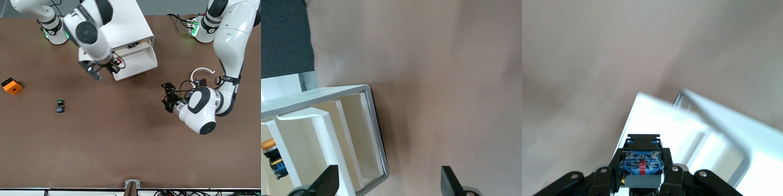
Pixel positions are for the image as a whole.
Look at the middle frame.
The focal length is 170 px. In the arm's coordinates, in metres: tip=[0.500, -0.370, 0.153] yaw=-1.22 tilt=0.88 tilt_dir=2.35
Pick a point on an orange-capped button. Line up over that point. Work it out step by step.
Orange-capped button: at (267, 148)
Spot straight below the gripper: (470, 120)
Offset right in the image: about -0.275 m
Offset up in the image: about -0.073 m
Image right, in the arm's axes = (cos(yaw), sin(yaw)) = (cos(-1.22), sin(-1.22)) = (0.344, -0.939)
Image up, in the arm's axes = (-sin(yaw), cos(yaw)) = (0.939, 0.344)
Move = offset right * image right + offset up * image up = -0.275 * (0.344, -0.939) + (-0.073) * (0.939, 0.344) = (-0.163, 0.233) m
Goal = tip + move = (0.500, -0.370) + (-0.163, 0.233) = (0.337, -0.137) m
Distance to move = sqrt((-0.163)^2 + 0.233^2) = 0.284 m
Lined up to begin with (within 0.02 m)? 0.284 >= 0.02, so no
